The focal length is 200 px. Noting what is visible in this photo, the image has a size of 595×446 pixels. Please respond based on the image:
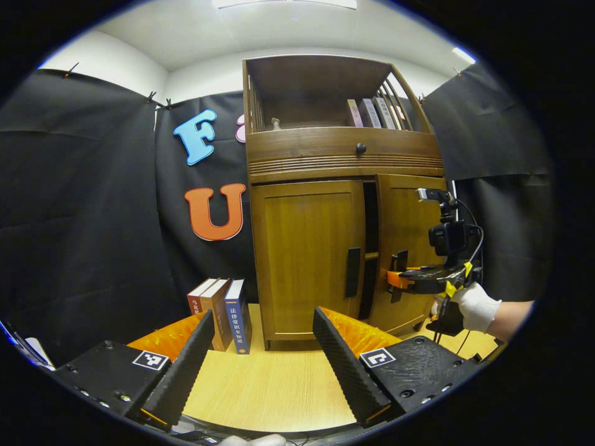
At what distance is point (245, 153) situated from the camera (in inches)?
34.10

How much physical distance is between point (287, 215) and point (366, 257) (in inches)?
8.98

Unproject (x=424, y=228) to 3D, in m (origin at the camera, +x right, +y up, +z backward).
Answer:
(0.326, -0.015, -0.430)

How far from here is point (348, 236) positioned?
45.5cm

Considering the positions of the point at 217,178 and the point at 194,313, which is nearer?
the point at 194,313

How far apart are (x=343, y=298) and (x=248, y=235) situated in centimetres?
57.7

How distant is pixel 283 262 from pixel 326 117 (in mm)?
711

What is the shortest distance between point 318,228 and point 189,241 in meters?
0.71

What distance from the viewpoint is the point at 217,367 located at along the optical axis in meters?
0.39

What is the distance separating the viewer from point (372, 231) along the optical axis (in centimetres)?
46.4

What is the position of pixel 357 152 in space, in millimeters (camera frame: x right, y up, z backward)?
(148, 188, -429)

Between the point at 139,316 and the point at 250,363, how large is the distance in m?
0.56

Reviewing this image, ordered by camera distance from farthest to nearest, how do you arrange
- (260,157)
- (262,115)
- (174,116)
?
(174,116), (262,115), (260,157)

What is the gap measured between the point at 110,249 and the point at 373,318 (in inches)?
36.37

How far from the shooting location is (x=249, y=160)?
1.417ft

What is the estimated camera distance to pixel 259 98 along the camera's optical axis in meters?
0.62

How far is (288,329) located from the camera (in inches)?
19.33

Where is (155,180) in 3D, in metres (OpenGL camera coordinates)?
(-0.712, 0.255, -0.798)

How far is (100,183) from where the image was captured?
46.0cm

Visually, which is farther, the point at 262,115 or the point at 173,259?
the point at 173,259

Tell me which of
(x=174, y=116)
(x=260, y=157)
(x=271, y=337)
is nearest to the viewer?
(x=260, y=157)

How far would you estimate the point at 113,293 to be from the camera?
470 mm
